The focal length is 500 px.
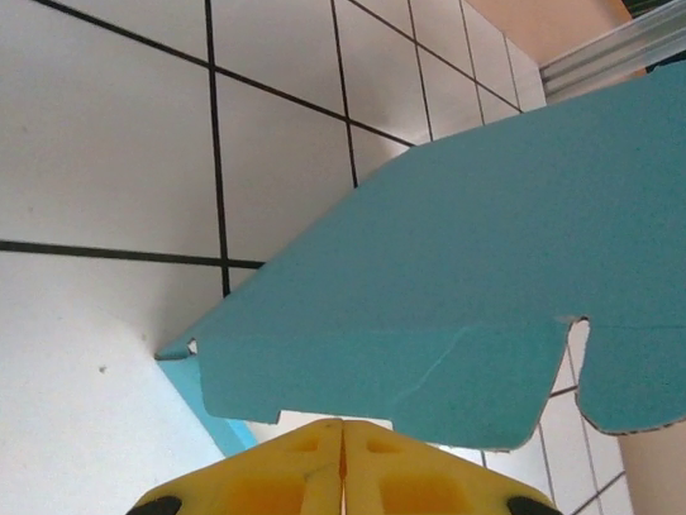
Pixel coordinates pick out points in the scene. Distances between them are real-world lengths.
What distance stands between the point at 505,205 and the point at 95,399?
0.513 ft

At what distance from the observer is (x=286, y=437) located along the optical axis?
82mm

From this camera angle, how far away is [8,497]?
14.9 cm

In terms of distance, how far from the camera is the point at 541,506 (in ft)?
0.202

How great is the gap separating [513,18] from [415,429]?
55.7 cm

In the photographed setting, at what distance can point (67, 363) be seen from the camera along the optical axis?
6.69 inches

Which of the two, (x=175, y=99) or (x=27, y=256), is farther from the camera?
(x=175, y=99)

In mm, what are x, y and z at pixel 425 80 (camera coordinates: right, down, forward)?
(68, -145, 411)

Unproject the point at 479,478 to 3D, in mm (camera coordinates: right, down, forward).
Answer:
(19, 30, 68)

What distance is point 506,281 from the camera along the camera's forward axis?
0.128 m

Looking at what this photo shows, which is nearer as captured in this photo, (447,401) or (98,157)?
(447,401)

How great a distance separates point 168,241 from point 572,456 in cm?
41.8

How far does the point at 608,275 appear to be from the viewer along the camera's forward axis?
4.51 inches

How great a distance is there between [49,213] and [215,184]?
75mm

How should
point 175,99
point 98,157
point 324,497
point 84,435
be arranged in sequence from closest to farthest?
1. point 324,497
2. point 84,435
3. point 98,157
4. point 175,99

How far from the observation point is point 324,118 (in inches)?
11.97

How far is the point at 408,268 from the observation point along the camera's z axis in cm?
15.8

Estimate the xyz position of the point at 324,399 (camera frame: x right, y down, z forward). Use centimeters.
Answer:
(-0.5, 3.9, 13.8)

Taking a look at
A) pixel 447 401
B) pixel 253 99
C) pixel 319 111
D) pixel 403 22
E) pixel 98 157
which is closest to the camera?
pixel 447 401

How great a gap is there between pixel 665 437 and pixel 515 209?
533 mm

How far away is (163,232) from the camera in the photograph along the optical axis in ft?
0.683

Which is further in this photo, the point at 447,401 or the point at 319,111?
the point at 319,111

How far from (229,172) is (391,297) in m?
0.129
